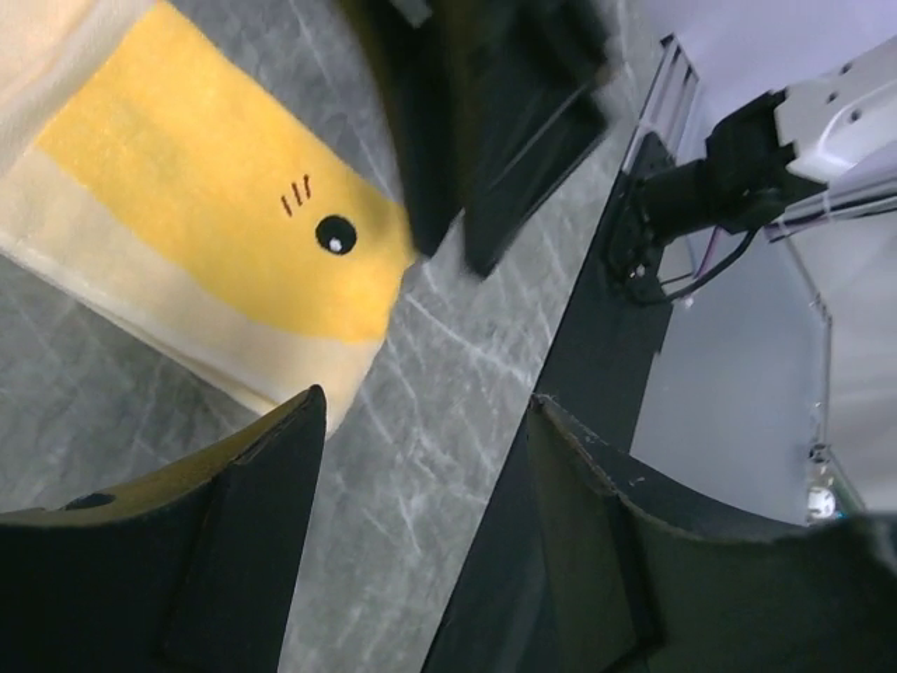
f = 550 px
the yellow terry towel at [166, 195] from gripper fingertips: 16 centimetres
